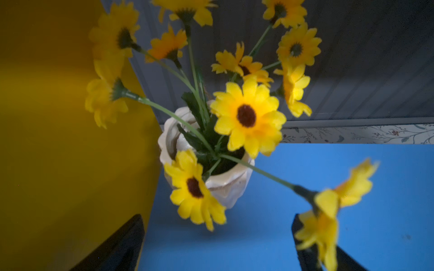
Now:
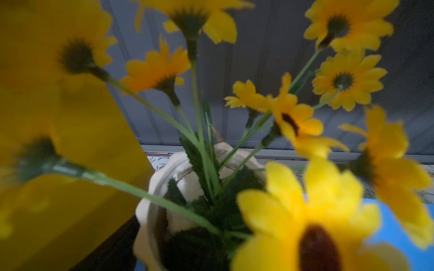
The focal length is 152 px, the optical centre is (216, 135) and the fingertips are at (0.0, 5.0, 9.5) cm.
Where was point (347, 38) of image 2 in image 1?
[286, 17]
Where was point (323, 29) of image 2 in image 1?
[272, 12]
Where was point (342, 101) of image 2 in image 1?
[297, 64]
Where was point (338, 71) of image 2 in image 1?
[293, 41]
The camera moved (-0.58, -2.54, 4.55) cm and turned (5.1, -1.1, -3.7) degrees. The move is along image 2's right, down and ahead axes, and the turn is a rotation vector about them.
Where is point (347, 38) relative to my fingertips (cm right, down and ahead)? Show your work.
Same point in image 1: (286, 17)
Lens distortion: small
With the camera's turn undone = (286, 17) rotated by (-5.1, 1.1, 3.7) degrees = (292, 41)
Shift in x = 292 - 347 = -55 px
Pixels from centre = 292 - 216 = 76 px
Depth = (focal length · move right - pixels from centre · move ahead) / shift = (152 · (-0.58) - 76 · 4.55) / (-55) = (-88.16 - 345.8) / (-55) = -433.96 / (-55) = 7.9 cm
Right of the camera ≈ 6.8 cm
Down from the camera ≈ -4.7 cm
From the fingertips = (right, down, depth) - fingertips = (6.8, -4.7, 7.9) - (0.0, 5.0, 9.5) = (6.8, -9.7, -1.6) cm
Would closing now pinch that exact spot? no
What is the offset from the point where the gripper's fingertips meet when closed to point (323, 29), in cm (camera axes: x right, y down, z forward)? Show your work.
Same point in image 1: (272, 12)
Lens distortion: small
With the camera's turn undone = (272, 12) rotated by (-5.1, 1.1, 3.7) degrees = (279, 36)
Shift in x = 279 - 323 = -44 px
Pixels from centre = 279 - 216 = 63 px
Depth = (focal length · move right - pixels from centre · move ahead) / shift = (152 · (-0.58) - 63 · 4.55) / (-44) = (-88.16 - 286.65) / (-44) = -374.81 / (-44) = 8.5 cm
Right of the camera ≈ 6.0 cm
Down from the camera ≈ -5.5 cm
From the fingertips = (right, down, depth) - fingertips = (6.0, -5.5, 8.5) - (0.0, 5.0, 9.5) = (6.0, -10.5, -1.0) cm
Would closing now pinch that exact spot? no
